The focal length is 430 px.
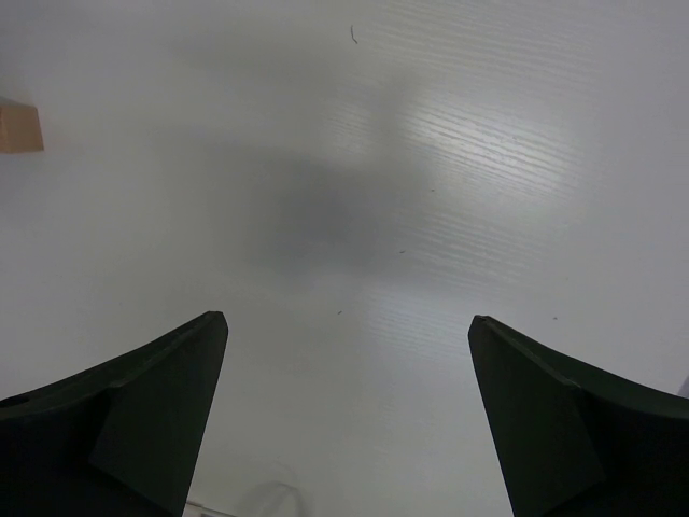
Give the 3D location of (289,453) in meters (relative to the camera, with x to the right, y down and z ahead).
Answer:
(-0.056, 0.168, 0.373)

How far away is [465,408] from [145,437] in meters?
0.30

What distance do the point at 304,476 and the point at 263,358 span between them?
12.4cm

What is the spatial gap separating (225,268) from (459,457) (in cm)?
25.1

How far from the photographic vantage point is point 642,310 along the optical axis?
1.002 feet

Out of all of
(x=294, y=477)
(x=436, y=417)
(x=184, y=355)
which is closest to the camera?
(x=184, y=355)

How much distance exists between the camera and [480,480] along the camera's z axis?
1.202ft

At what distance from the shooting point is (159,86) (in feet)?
0.93

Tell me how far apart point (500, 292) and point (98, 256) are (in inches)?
12.08

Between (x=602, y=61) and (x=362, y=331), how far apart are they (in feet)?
0.79

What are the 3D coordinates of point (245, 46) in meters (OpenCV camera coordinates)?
(-0.068, -0.139, 0.270)

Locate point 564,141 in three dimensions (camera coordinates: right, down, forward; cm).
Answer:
(13.8, -7.9, 27.3)

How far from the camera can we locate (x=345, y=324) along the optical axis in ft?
1.08

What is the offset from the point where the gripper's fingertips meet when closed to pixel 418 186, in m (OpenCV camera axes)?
(0.048, -0.074, 0.141)

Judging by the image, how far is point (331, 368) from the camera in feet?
1.12

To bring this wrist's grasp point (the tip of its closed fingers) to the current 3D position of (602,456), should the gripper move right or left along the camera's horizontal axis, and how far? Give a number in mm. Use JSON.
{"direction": "right", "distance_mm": 45}

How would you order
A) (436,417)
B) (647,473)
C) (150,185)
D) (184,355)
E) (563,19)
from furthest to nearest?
(436,417) → (150,185) → (563,19) → (184,355) → (647,473)

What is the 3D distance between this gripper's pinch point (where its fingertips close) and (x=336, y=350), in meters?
0.19

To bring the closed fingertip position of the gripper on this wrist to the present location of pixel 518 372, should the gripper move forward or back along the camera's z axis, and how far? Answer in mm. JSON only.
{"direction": "back", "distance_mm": 43}

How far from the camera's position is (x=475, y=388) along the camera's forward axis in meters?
0.34

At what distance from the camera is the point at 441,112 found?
273 millimetres

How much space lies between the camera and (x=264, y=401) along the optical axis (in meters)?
0.36

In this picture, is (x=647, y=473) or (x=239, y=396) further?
(x=239, y=396)

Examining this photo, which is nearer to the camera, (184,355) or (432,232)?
(184,355)

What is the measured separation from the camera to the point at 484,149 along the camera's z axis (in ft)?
0.91

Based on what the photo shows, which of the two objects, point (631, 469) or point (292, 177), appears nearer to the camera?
point (631, 469)

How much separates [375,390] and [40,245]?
288mm
